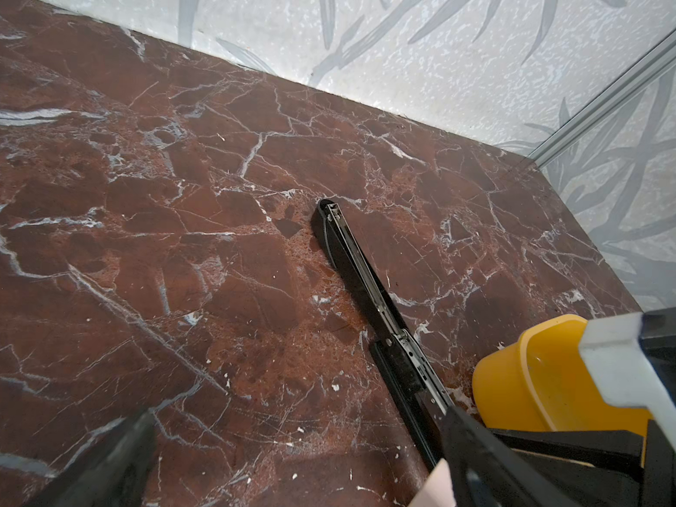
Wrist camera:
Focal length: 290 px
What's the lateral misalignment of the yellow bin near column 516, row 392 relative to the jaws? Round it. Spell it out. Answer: eighteen centimetres to the right
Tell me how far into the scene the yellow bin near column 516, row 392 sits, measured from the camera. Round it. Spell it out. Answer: twenty-three centimetres
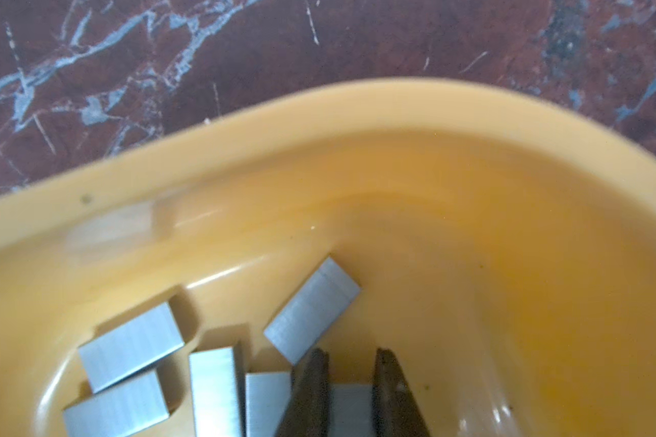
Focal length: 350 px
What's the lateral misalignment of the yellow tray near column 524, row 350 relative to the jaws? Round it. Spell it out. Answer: five centimetres to the right
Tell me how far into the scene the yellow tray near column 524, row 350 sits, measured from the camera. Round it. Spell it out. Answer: nine centimetres
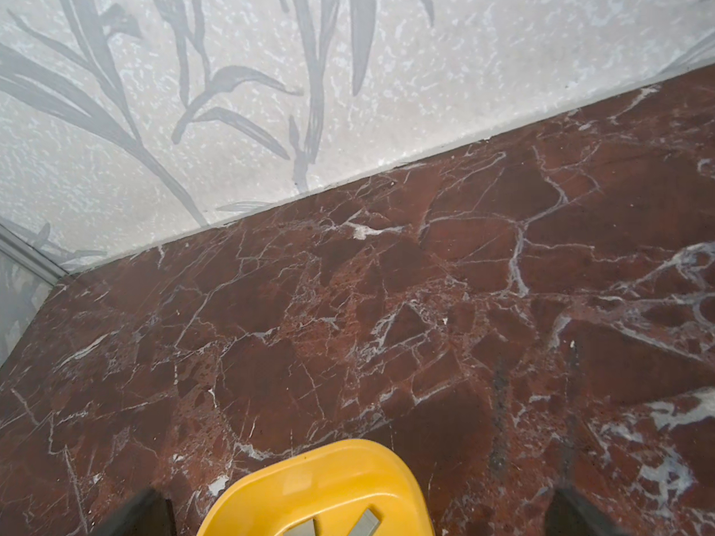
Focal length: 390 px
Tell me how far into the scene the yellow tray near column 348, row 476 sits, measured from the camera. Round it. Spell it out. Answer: twenty-eight centimetres
